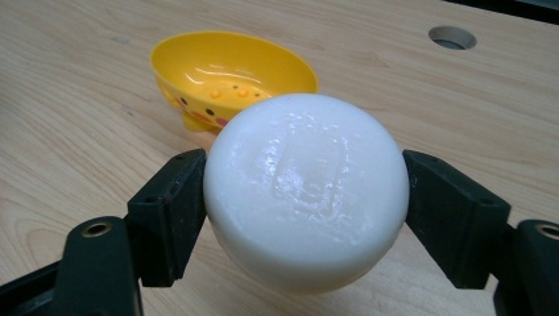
Please report how much more distance separates the camera from the spot at pixel <441, 26> than from the white ball at <303, 191>.
roughly 25.5 cm
Please report how much more distance separates the camera from the spot at pixel <157, 132> than from the spot at pixel <48, 212>.
roughly 4.3 cm
Please report how much more distance separates the camera from the spot at pixel <550, 121> than from the spot at pixel <359, 138>.
roughly 15.2 cm
